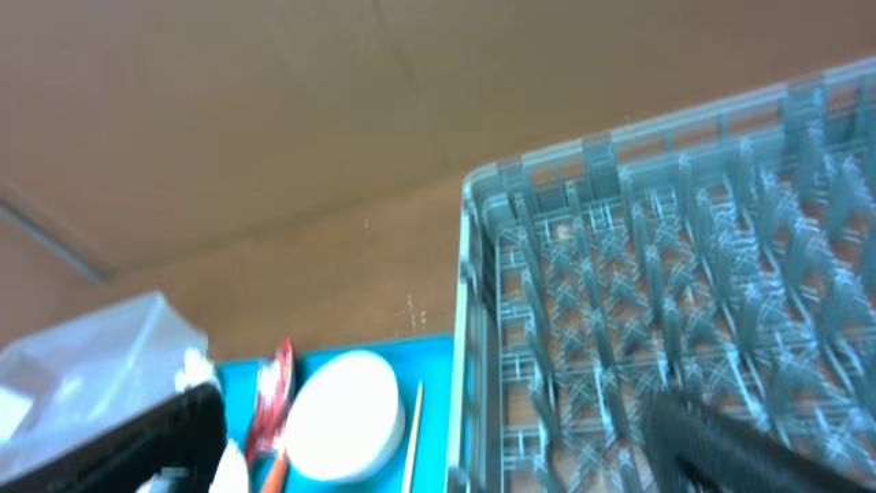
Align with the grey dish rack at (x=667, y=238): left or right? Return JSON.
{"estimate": "right"}

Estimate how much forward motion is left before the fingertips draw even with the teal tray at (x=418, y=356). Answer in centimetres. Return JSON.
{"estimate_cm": 31.8}

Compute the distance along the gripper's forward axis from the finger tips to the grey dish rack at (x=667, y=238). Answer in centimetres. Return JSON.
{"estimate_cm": 34.5}

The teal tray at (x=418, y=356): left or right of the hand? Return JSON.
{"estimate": "left"}

